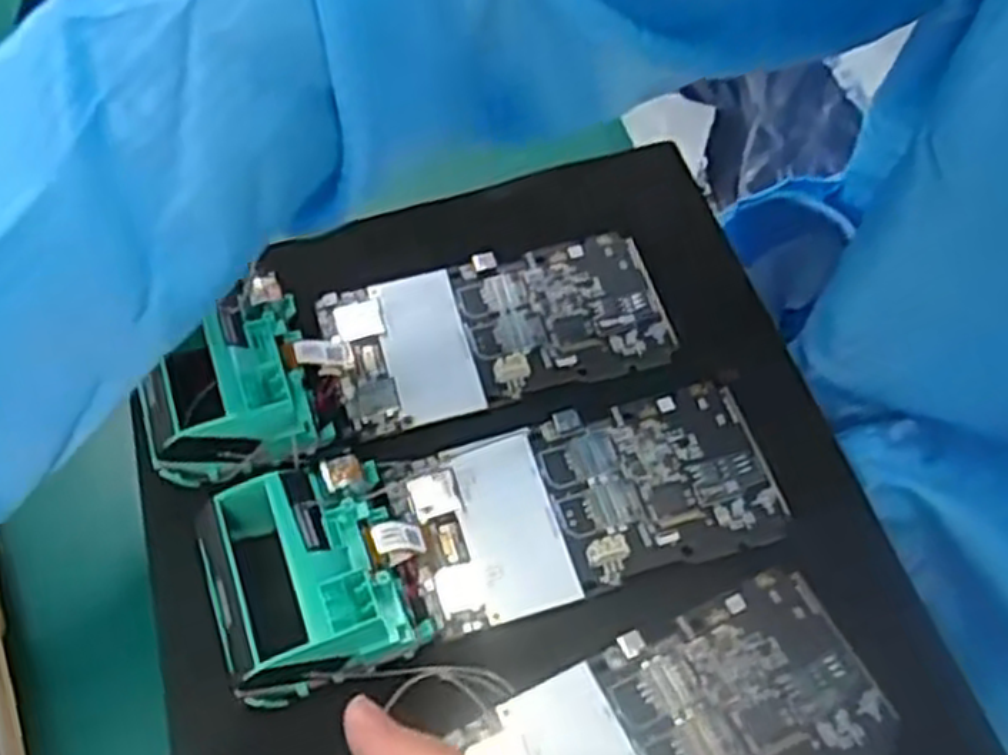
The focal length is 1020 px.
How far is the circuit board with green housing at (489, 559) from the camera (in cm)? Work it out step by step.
Edge pixels: (213, 608), (754, 440)
Actual span ≈ 19.1 cm
Span in the image = √((754 - 213)² + (608 - 440)²) = 566 px
Distance = focal length · actual span / span in the image = 1020 · 19.1 / 566 = 34.4 cm
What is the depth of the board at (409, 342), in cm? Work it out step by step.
Edge pixels: (142, 402), (646, 269)
Actual span ≈ 19.6 cm
Span in the image = √((646 - 142)² + (402 - 269)²) = 521 px
Distance = focal length · actual span / span in the image = 1020 · 19.6 / 521 = 38.4 cm
